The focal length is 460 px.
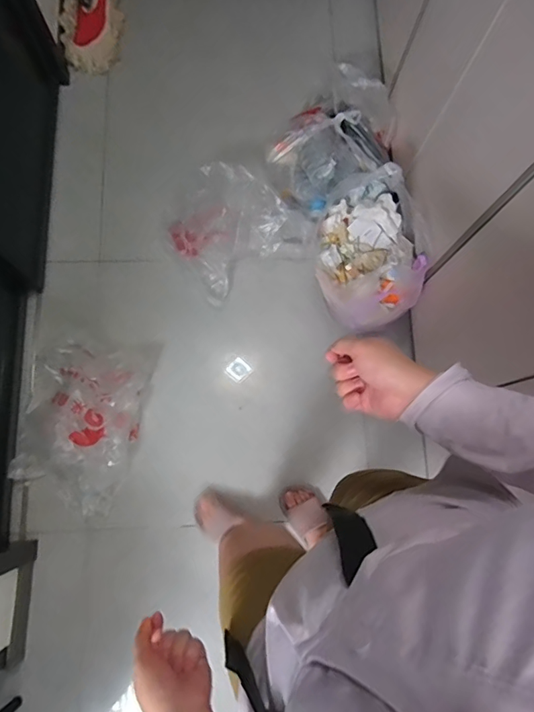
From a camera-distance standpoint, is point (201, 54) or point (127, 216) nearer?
point (127, 216)

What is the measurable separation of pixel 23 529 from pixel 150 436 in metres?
0.42

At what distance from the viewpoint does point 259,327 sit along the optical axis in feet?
4.72

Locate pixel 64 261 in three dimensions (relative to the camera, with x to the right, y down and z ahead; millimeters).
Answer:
(-625, -293, 1417)

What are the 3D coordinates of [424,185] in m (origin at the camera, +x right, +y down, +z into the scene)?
(0.386, -0.417, 1.122)

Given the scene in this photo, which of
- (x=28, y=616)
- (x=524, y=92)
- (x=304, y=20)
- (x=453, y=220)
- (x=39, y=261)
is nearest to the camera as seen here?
(x=524, y=92)

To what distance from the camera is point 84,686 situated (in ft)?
4.11

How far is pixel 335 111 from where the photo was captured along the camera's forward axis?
1.35m

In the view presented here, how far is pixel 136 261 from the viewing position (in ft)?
4.70

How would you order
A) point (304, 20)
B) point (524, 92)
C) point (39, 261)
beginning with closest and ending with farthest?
point (524, 92) < point (39, 261) < point (304, 20)

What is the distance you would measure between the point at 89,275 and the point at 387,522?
1.26m

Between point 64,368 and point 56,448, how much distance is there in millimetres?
213

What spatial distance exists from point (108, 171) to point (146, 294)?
42.2 centimetres

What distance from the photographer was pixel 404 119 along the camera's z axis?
54.07 inches

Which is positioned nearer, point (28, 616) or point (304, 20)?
point (28, 616)

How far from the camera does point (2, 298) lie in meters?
1.30

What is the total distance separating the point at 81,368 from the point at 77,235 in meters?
0.46

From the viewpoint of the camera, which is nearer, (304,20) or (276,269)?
(276,269)

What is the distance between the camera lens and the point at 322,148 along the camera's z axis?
4.394 ft

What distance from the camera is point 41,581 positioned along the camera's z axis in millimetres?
1239

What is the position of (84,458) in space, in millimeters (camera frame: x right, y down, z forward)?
(-484, 272, 1213)

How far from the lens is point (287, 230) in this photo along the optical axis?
141.3cm

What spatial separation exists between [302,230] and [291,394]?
50.8 centimetres
